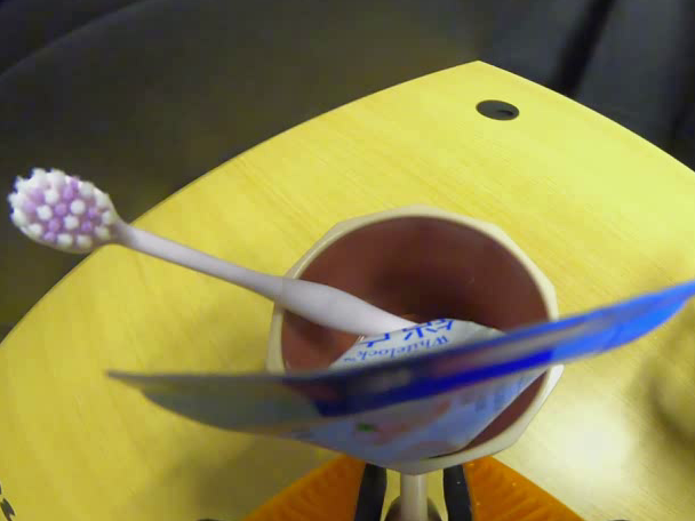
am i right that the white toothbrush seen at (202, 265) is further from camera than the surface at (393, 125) No.
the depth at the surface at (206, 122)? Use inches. 11.5 in.
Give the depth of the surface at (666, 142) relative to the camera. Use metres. 0.517 m.
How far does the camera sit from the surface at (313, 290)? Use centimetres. 10.2 cm.
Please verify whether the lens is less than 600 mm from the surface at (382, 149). Yes.
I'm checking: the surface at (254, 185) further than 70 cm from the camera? No.
